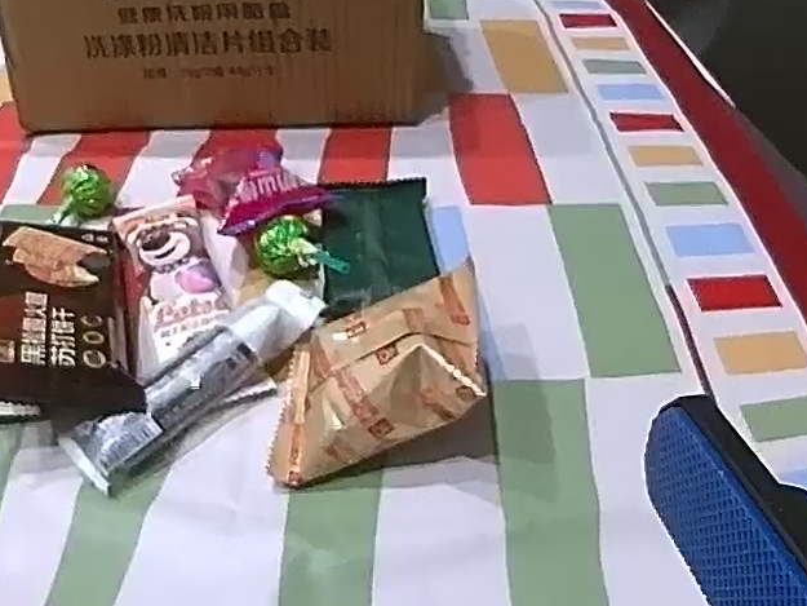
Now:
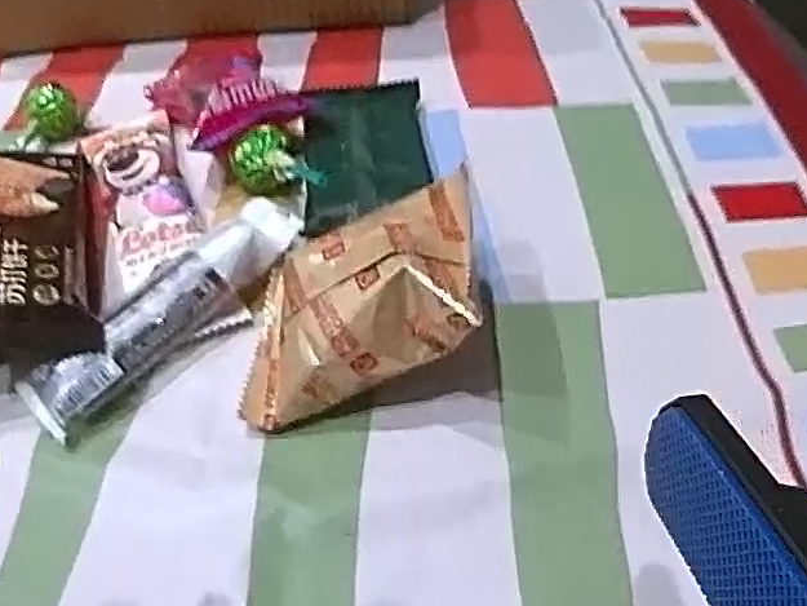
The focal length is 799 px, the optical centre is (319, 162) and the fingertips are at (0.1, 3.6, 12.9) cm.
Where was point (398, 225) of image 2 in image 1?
[413, 309]
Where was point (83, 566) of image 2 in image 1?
[125, 599]
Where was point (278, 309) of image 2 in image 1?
[303, 379]
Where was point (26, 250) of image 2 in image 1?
[73, 317]
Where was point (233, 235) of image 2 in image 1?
[260, 313]
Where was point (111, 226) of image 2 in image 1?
[146, 300]
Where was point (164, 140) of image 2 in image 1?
[192, 223]
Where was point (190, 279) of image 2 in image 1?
[223, 351]
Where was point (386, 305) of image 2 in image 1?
[403, 378]
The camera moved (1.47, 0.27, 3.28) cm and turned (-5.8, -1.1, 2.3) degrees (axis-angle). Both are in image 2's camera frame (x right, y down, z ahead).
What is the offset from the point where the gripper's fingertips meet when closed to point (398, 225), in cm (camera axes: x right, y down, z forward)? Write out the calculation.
In image 1: (413, 309)
Lens distortion: too large to triangulate
Depth by eye ≈ 22.5 cm
Right of the camera = (x - centre x) × depth / focal length = (398 - 319) × 22.5 / 799 = 2.2 cm
Down from the camera = (y - centre y) × depth / focal length = (225 - 162) × 22.5 / 799 = 1.8 cm
From the fingertips = (right, down, depth) - fingertips = (2.2, 1.8, 22.5) - (0.1, 3.6, 12.9) = (2.1, -1.8, 9.6) cm
Would closing now pinch that exact spot? no
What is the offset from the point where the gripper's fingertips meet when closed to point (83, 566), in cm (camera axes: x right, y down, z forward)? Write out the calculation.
In image 1: (125, 599)
Lens distortion: too large to triangulate
Depth by eye ≈ 18.8 cm
Right of the camera ≈ -6.3 cm
Down from the camera ≈ 10.8 cm
From the fingertips = (right, down, depth) - fingertips = (-6.3, 10.8, 18.8) - (0.1, 3.6, 12.9) = (-6.4, 7.2, 5.9) cm
Would closing now pinch that exact spot? no
